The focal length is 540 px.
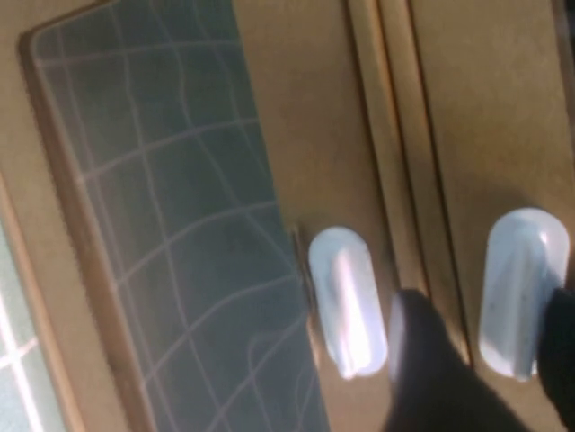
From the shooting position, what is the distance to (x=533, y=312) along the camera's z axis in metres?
0.110

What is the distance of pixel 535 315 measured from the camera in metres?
0.111

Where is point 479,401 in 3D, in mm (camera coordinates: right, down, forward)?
(16, 15, 45)

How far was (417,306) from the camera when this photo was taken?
0.093 meters

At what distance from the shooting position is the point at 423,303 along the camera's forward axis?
0.313 feet

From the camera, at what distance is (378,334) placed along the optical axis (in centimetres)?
12.7

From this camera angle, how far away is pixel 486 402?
0.045 m

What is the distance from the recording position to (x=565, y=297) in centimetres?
10.7

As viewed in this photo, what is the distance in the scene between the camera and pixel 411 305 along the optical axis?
0.308 feet
